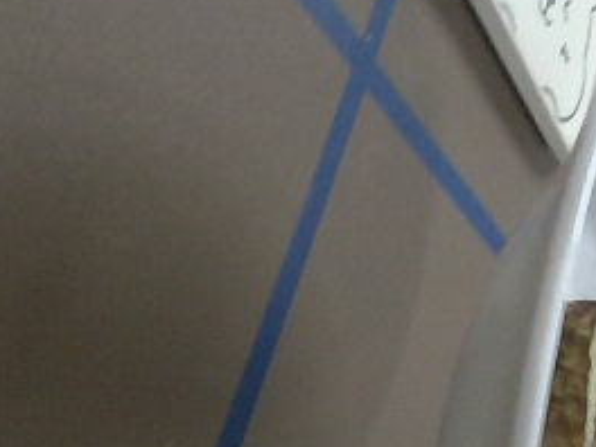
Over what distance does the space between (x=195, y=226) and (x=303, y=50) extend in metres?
0.070

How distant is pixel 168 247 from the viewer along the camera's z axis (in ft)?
0.929

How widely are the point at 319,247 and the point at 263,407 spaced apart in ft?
0.182

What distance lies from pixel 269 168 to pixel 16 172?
0.095 meters

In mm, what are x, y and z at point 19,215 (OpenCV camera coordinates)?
(-62, -2, 240)

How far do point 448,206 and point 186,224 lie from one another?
0.152 metres

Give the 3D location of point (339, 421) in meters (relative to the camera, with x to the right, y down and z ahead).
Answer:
(0.014, 0.067, 0.357)

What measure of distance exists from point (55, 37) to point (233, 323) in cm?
10.4

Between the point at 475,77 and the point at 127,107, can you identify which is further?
the point at 475,77

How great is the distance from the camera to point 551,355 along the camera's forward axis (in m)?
0.128

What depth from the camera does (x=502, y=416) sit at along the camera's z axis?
0.129 metres

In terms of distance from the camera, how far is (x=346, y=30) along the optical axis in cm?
34.5

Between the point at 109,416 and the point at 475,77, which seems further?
the point at 475,77

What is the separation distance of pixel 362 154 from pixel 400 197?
0.031 m

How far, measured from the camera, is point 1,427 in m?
0.242

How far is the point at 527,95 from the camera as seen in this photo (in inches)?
17.93

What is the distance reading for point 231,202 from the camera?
0.304 meters

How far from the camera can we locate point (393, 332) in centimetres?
38.4

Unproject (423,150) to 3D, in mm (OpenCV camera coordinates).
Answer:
(47, -28, 394)

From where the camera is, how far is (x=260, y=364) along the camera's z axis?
1.053ft
